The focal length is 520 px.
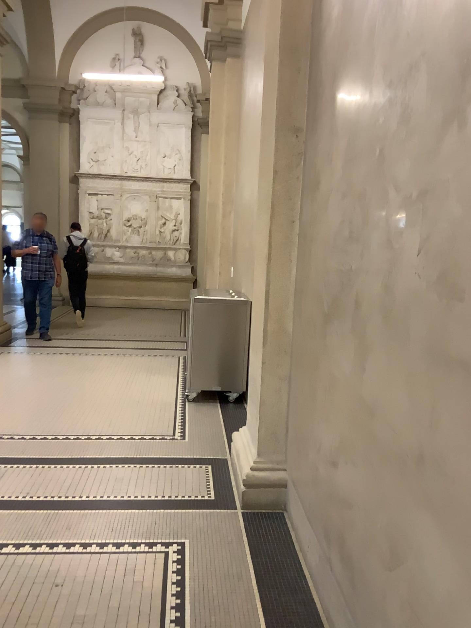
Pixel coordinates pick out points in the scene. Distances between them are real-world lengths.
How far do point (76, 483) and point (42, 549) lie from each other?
709mm

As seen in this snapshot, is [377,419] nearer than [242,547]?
Yes

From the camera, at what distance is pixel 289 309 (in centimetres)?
301

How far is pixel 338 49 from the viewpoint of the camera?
7.40 ft

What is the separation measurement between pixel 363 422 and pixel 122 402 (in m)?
3.25

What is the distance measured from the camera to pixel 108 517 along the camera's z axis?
2.86 metres

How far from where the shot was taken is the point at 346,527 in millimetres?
1954

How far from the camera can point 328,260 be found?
2320 mm

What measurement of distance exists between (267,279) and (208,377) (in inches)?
85.3

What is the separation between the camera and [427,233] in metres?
1.39

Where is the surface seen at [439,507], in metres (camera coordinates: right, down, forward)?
(0.49, 0.47, 1.27)

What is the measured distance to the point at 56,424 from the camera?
4.14 meters

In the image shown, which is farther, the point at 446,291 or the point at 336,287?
the point at 336,287

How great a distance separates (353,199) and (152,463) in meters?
2.38

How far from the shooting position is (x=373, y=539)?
169 cm

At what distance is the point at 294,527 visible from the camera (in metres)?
2.77

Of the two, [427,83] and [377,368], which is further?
[377,368]

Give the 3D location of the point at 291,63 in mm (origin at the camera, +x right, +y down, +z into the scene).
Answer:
(300, -1343, 2830)

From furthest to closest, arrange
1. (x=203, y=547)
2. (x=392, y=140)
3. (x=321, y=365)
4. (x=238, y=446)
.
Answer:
(x=238, y=446) > (x=203, y=547) > (x=321, y=365) > (x=392, y=140)

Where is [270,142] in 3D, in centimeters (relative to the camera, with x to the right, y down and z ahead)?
(18, -94, 290)

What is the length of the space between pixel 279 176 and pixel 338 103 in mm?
718

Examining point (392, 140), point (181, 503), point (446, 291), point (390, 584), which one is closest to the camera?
point (446, 291)

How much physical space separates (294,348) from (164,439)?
1516mm
